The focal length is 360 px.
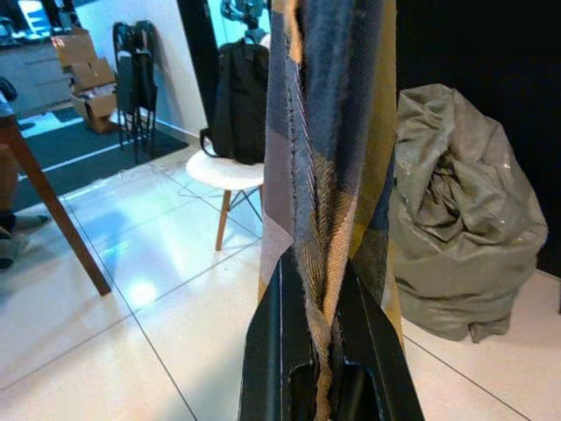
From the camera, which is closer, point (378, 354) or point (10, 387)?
point (378, 354)

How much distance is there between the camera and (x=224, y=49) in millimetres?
1101

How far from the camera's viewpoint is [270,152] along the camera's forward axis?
0.109 m

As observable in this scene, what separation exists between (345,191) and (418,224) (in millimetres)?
899

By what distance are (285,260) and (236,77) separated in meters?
1.075

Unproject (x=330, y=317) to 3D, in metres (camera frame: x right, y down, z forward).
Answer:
(0.010, 0.022, 0.069)

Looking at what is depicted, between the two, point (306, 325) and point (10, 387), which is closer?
point (306, 325)

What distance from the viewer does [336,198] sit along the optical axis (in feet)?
0.223

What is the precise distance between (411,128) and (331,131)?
100.6 cm

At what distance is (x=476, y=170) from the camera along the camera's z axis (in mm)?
825

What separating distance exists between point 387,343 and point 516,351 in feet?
3.474

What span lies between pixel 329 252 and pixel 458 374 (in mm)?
991

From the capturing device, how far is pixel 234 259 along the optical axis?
1.391 m

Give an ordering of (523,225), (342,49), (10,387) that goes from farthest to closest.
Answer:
(10,387) → (523,225) → (342,49)

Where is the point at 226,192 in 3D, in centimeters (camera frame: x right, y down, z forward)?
(-20.0, -4.7, 131.4)

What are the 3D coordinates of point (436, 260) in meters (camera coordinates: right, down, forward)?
(0.380, 0.135, 0.851)

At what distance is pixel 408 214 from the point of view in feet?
3.037

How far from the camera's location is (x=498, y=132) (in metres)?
0.888

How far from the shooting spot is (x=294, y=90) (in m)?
0.070

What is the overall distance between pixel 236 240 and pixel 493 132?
100.1cm

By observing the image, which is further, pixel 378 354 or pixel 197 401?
pixel 197 401

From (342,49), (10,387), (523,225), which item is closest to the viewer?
(342,49)

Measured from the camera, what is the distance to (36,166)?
1.052m
